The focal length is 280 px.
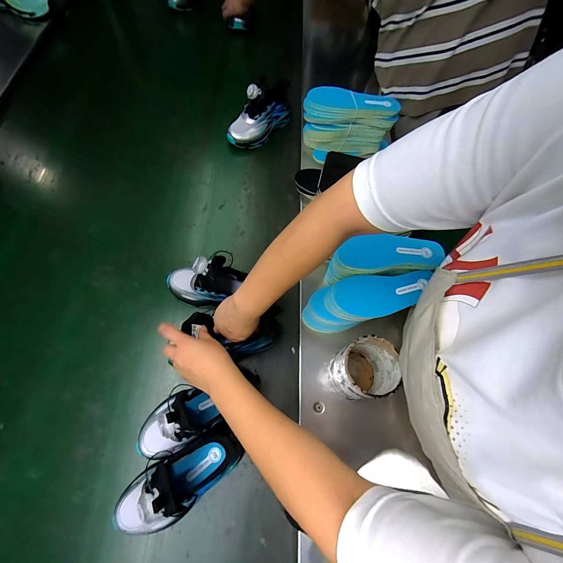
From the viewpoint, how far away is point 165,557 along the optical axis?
1.286 ft

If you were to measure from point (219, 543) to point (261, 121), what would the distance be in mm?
828

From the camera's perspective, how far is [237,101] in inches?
30.80

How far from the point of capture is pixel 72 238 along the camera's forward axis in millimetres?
581

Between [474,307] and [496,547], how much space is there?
15.3 centimetres

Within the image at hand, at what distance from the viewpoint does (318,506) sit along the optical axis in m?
0.228

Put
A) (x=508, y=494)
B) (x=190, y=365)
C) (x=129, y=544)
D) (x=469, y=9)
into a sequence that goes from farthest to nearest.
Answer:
(x=469, y=9) → (x=129, y=544) → (x=190, y=365) → (x=508, y=494)

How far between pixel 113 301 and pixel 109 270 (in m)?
0.070

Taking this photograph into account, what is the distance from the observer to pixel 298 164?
2.373 feet

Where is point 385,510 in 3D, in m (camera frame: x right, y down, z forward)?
(0.079, 0.175, 0.211)

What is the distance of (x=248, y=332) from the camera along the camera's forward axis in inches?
16.79

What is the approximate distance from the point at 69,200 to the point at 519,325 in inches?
30.65

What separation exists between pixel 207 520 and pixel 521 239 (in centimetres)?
51.0

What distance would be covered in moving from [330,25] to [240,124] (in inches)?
29.84

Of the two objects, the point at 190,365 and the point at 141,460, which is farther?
the point at 141,460

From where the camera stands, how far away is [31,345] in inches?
19.42

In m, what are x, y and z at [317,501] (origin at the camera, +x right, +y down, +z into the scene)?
(0.030, 0.183, 0.231)

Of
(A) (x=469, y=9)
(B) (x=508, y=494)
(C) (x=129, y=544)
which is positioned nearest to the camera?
(B) (x=508, y=494)

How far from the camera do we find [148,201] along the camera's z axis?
2.043 feet

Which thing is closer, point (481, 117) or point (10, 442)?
point (481, 117)

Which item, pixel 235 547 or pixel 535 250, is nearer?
pixel 535 250

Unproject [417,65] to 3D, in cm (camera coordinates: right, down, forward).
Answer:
(33.0, -52.6, 67.3)

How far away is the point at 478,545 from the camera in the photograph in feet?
0.566
